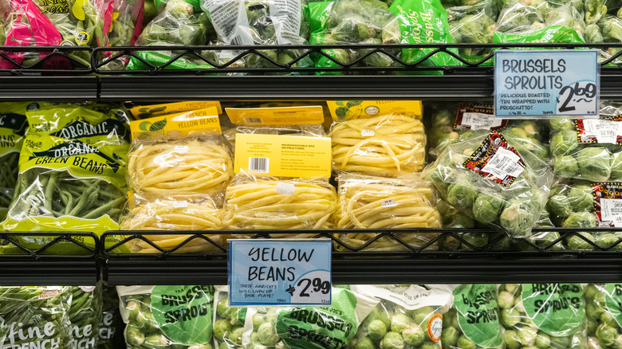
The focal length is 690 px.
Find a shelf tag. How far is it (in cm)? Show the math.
Pixel: (280, 272)
Edge pixels: (229, 272), (331, 270)
Apparent span = sqrt((331 - 229)^2 + (272 - 270)^2) = 102 px
Physical span ≈ 13.7 cm
Distance = focal length * physical span / apparent span = 690 * 13.7 / 102 = 92.7 cm
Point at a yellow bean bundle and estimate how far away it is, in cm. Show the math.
Pixel: (279, 204)
Edge pixels: (225, 204), (336, 204)
Apparent span = 336 - 225 = 111 px
Physical span ≈ 15.8 cm
Distance = focal length * physical span / apparent span = 690 * 15.8 / 111 = 98.2 cm
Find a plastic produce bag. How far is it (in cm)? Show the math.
Pixel: (494, 182)
Edge pixels: (439, 158), (545, 204)
Apparent span = sqrt((545 - 439)^2 + (204 - 158)^2) = 116 px
Physical span ≈ 16.3 cm
Distance = focal length * physical span / apparent span = 690 * 16.3 / 116 = 97.0 cm
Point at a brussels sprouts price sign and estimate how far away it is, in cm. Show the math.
Pixel: (546, 83)
Edge pixels: (494, 84), (600, 82)
Apparent span = sqrt((600 - 494)^2 + (84 - 82)^2) = 106 px
Physical span ≈ 14.1 cm
Distance = focal length * physical span / apparent span = 690 * 14.1 / 106 = 91.8 cm
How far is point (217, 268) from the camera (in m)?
0.945
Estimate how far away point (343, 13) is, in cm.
106.3
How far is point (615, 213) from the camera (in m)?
1.038
